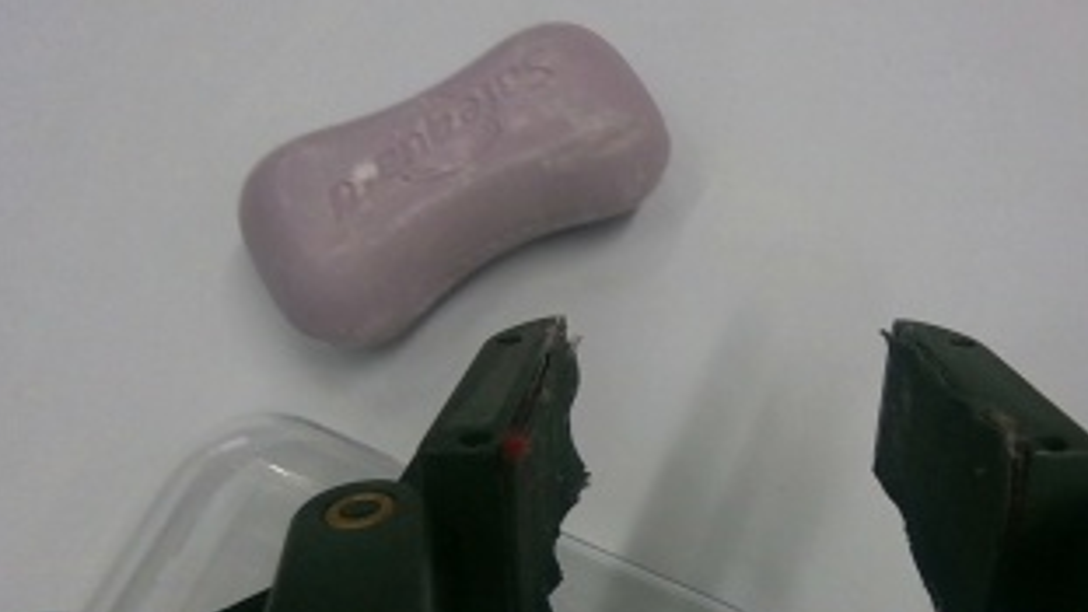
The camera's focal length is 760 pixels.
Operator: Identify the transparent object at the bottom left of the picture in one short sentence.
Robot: It is a clear plastic container with a rounded corner.
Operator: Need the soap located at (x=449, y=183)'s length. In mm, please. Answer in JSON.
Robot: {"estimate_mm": 91}
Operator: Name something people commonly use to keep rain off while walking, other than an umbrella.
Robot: A raincoat
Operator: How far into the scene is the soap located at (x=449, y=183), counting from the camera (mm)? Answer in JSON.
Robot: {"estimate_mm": 156}
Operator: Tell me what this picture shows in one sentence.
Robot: A light purple bar of soap lies on a white surface near a clear plastic container, with the two dark, worn jaws of a gripper in the foreground.
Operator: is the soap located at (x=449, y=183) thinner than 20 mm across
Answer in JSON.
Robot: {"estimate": false}
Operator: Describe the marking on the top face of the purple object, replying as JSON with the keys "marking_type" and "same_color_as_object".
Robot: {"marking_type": "embossed lettering", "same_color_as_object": true}
